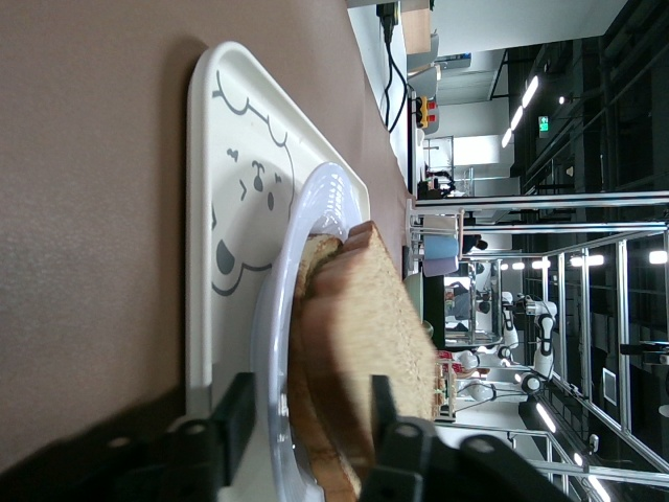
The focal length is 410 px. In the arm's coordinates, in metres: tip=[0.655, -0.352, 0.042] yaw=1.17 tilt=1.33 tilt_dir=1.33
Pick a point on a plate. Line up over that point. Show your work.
Plate: pixel (326, 204)
Where the gripper would land: (312, 408)
Gap right in the picture: about 0.063 m
Gap up in the picture: about 0.096 m
Picture right, in the arm's axes = (cos(yaw), sin(yaw)) = (cos(1.17), sin(1.17)) = (0.390, 0.921)
Picture up, in the arm's axes = (-sin(yaw), cos(yaw)) = (-0.921, 0.390)
Move = gap right * picture right + gap up * picture up = 0.063 * (0.390, 0.921) + 0.096 * (-0.921, 0.390) = (-0.064, 0.095) m
Goal = tip + move = (0.655, -0.352) + (-0.064, 0.095) = (0.591, -0.257) m
Distance to move = sqrt((-0.064)^2 + 0.095^2) = 0.115 m
Already lined up (within 0.02 m)? 0.115 >= 0.02, so no
